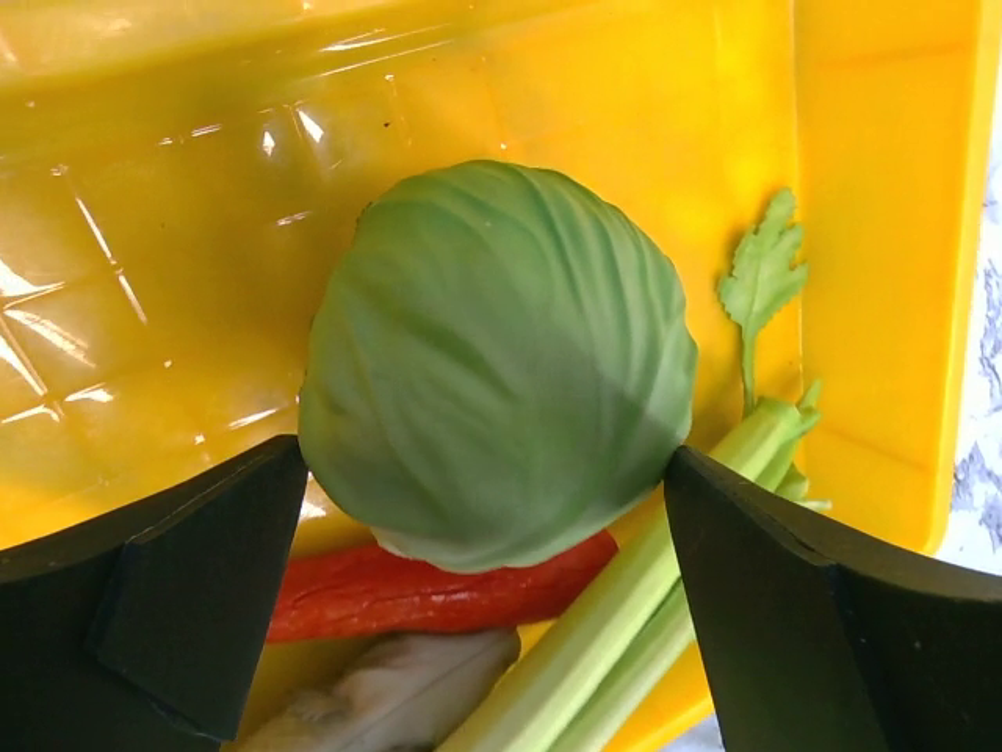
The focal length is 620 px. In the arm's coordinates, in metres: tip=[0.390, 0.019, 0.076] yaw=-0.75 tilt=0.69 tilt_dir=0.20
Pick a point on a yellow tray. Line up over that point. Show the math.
Yellow tray: at (196, 149)
Where the gripper would land: (478, 460)
Offset right in the picture ~ -0.052 m
Offset up in the picture ~ 0.072 m
Picture right, in the arm's axes = (cos(yaw), sin(yaw)) = (cos(-0.75), sin(-0.75)) = (0.732, -0.682)
Picture up, in the arm's axes = (-sin(yaw), cos(yaw)) = (0.682, 0.732)
Move = offset right * picture right + offset up * picture up = -0.052 * (0.732, -0.682) + 0.072 * (0.682, 0.732) = (0.011, 0.088) m
Target = tip + move = (0.390, 0.019) + (0.011, 0.088) = (0.401, 0.107) m
Length of the move = sqrt(0.011**2 + 0.088**2) = 0.089 m
Lined up already (within 0.02 m)? 0.089 >= 0.02, so no
